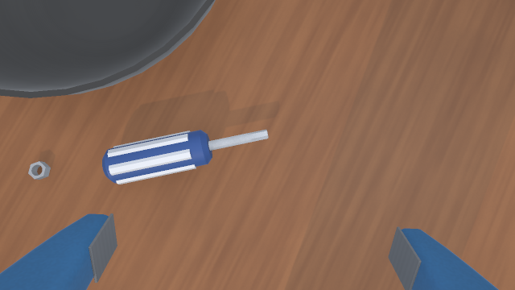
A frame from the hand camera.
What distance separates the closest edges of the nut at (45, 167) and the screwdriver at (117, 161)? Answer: 4.0 cm
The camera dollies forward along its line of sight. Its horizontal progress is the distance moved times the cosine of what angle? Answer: 82 degrees
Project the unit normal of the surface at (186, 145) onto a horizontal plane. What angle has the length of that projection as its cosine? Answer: 83 degrees
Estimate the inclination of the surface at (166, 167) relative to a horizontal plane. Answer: 52 degrees
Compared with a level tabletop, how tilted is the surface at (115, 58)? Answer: 37 degrees
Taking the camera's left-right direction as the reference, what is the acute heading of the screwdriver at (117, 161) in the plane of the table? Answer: 12 degrees
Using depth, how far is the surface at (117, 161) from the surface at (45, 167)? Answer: 5.4 cm
